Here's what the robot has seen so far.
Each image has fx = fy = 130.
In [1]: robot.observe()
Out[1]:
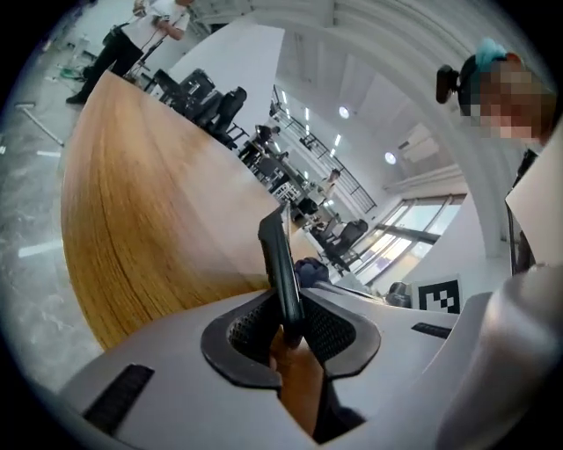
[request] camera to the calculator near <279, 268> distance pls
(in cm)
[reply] 9.7 centimetres, roughly.
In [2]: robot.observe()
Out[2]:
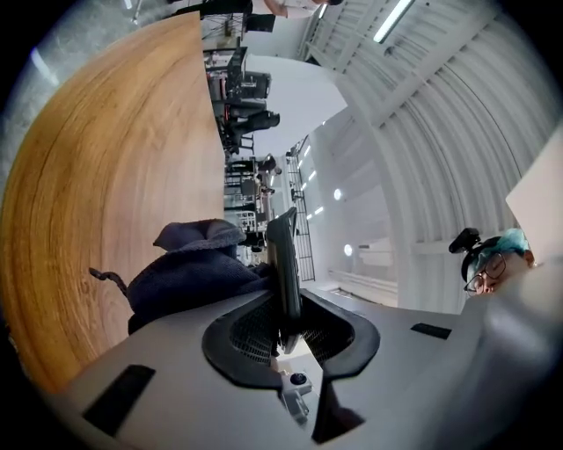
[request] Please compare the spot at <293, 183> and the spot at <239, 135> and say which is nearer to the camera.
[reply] The spot at <239, 135> is closest.
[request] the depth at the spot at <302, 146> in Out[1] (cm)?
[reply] Somewhere near 578.0 centimetres.
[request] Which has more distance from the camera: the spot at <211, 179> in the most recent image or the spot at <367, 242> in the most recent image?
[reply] The spot at <367, 242> in the most recent image.
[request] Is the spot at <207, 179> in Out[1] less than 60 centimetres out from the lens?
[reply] Yes
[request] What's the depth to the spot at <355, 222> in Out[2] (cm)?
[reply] The spot at <355, 222> in Out[2] sits about 553.3 centimetres away.
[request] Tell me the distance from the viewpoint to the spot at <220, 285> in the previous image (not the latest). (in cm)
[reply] The depth is 11.4 centimetres.
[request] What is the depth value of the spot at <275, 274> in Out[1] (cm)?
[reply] About 9.7 centimetres.
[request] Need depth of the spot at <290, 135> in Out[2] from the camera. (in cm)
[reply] The depth is 420.7 centimetres.
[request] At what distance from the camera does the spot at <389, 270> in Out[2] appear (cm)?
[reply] Estimated at 385.1 centimetres.
